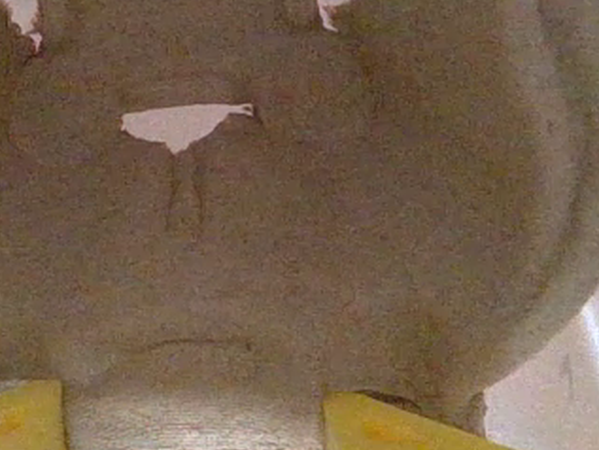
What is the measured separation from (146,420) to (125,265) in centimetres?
2.1

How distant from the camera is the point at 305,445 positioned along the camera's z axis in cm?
8.6

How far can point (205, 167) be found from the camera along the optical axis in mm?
108

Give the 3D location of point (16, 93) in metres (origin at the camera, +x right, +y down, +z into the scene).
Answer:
(-0.043, -0.020, 0.106)

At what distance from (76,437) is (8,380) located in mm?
14

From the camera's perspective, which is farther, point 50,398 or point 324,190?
point 324,190

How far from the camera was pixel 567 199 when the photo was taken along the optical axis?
0.266 feet

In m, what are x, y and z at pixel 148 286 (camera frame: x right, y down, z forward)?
(-0.019, 0.008, 0.092)

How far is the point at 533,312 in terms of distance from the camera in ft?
0.280

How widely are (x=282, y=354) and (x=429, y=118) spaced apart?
0.114 ft

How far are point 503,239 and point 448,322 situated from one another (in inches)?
0.45

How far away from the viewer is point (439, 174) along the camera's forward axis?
0.312 feet

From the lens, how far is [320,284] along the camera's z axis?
0.094m

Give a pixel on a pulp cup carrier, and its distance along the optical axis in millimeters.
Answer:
(191,21), 109 millimeters

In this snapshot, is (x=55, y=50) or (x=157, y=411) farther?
(x=55, y=50)

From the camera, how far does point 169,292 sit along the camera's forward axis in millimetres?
91

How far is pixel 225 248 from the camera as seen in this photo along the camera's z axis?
0.097m
